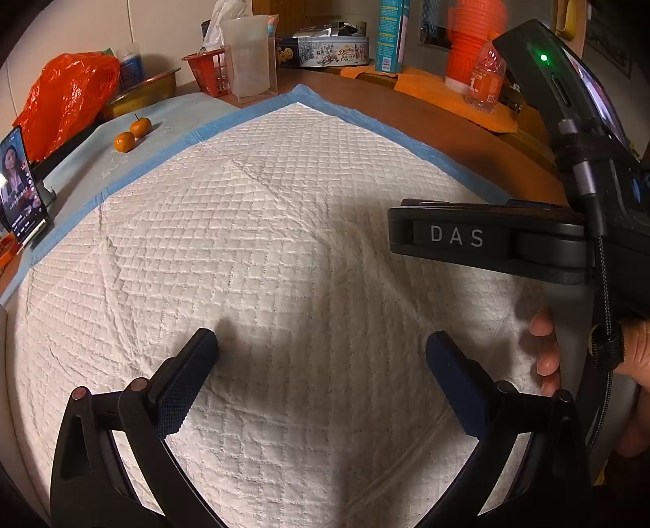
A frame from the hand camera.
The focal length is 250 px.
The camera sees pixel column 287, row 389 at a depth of 0.10 meters.
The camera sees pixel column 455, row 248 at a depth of 0.08 meters.
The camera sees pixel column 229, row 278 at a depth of 0.13 meters.
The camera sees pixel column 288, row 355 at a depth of 0.11 meters.
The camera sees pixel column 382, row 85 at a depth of 0.40 meters.
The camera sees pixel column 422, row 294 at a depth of 0.13 meters.
